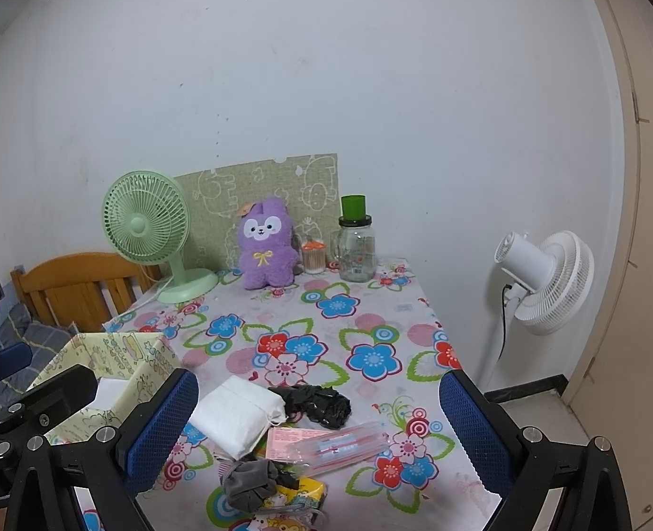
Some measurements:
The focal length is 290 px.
lens-to-surface at x=541, y=403 distance: 97.5 cm
distant one of the surface at x=219, y=175, the surface at x=230, y=478: the surface at x=219, y=175
the surface at x=478, y=446 distance from lens: 7.0 cm
distance from camera to the surface at x=465, y=237: 75.8 cm
